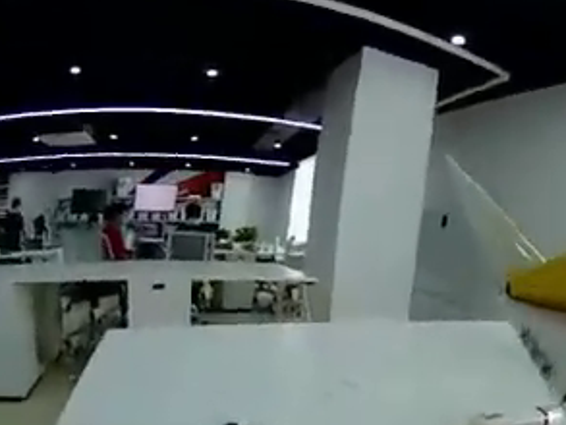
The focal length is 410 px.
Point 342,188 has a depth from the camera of 2925 millimeters.
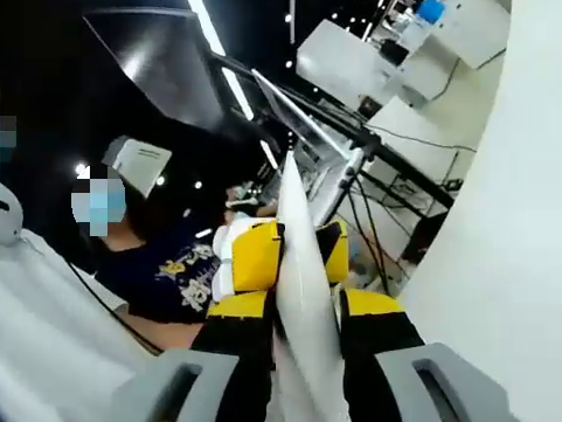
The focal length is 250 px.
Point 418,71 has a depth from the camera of 2644 millimeters.
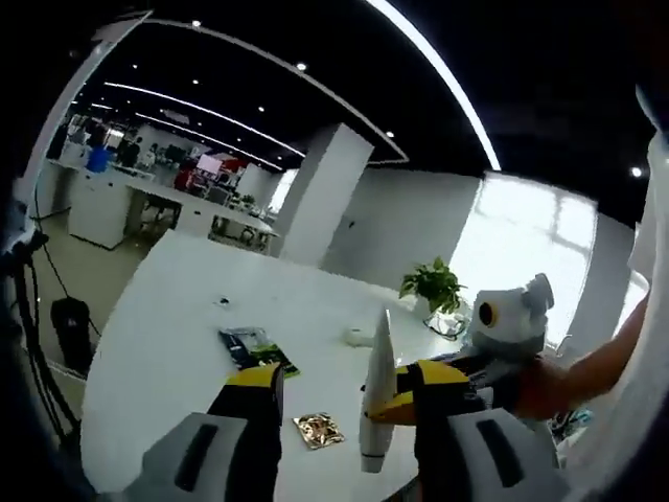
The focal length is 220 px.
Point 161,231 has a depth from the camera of 2417 millimeters.
